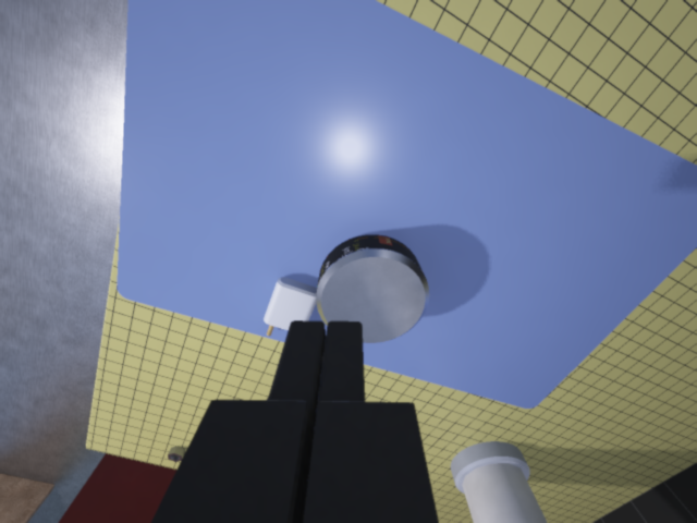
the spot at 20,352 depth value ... 47 inches
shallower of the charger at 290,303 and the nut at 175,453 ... the charger
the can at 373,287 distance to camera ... 8 inches
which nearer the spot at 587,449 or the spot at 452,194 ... the spot at 452,194
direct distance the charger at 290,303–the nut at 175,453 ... 10 inches
